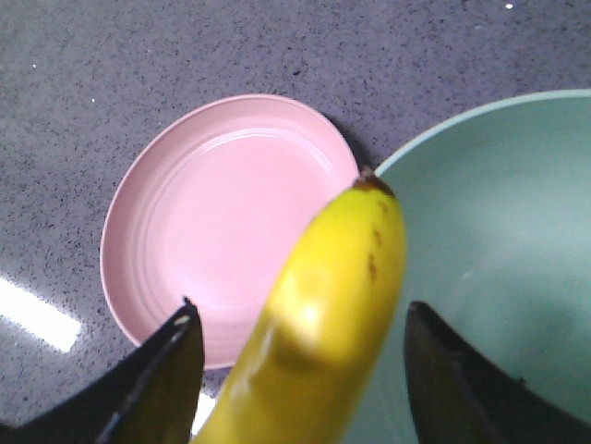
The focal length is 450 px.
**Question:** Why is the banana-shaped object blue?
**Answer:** The banana-shaped object is yellow, not blue.

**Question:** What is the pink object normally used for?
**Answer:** Serving food

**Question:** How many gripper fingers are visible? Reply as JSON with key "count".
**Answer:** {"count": 2}

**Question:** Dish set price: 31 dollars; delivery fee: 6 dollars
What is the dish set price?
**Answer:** 31 dollars

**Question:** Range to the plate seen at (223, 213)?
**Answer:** 34.2 cm.

